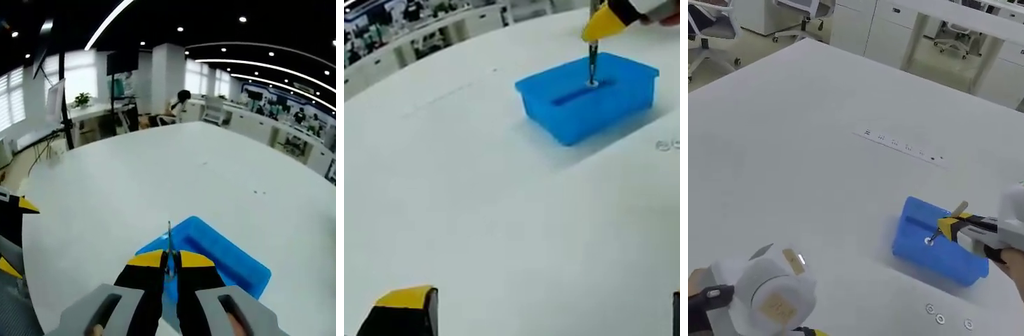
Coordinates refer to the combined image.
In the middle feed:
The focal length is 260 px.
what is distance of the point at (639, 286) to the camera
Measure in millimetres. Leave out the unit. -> 155
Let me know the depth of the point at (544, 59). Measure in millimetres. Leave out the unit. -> 546
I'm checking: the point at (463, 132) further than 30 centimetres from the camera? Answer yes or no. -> yes
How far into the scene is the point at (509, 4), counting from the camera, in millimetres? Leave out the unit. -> 2336
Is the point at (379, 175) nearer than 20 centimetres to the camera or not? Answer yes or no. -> no
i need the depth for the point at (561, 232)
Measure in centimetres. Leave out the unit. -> 21.1
